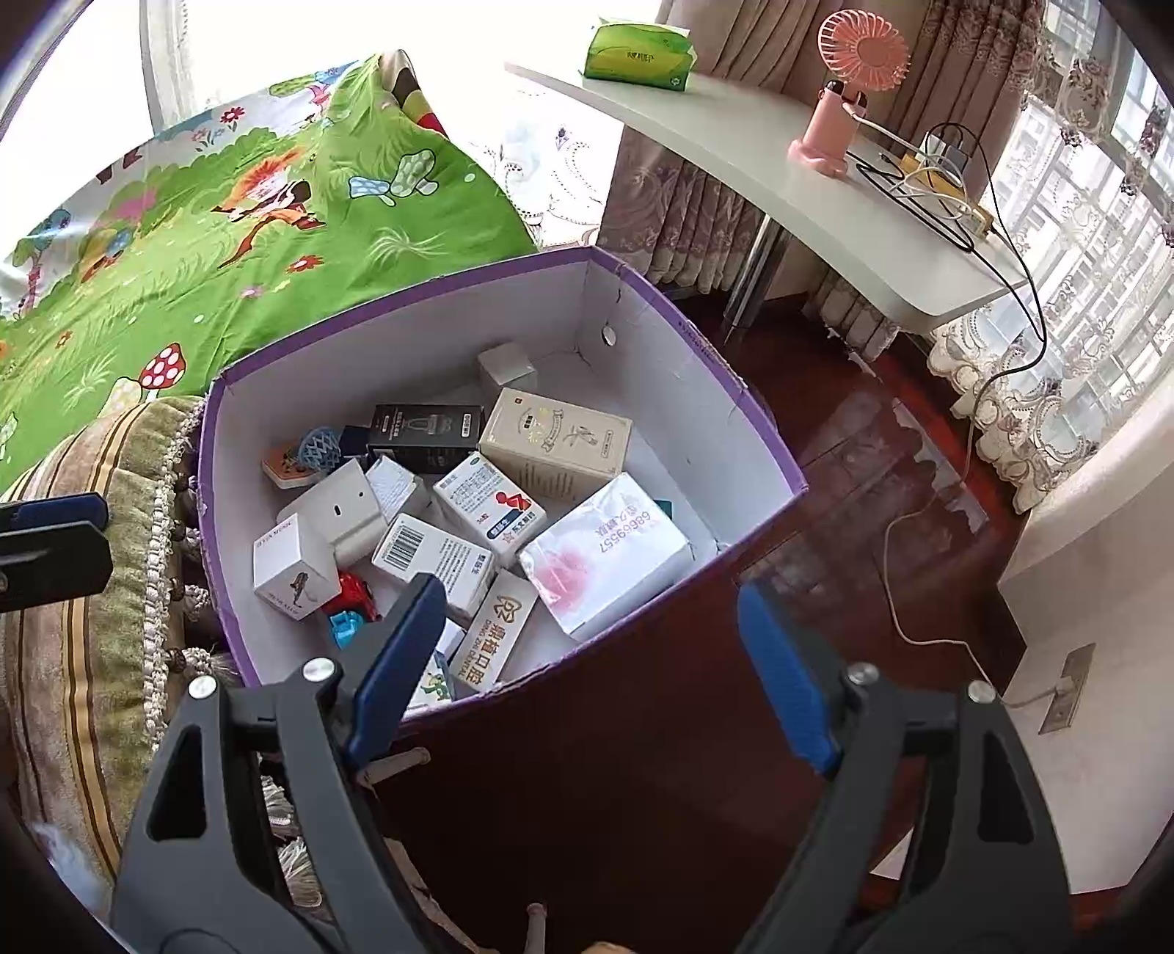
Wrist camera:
If the camera were level and pointing due south, would the white box at (295, 574) be toward the east or west?

East

Facing the same way as the lens, would the white box at (295, 574) be off to your left or right?

Left

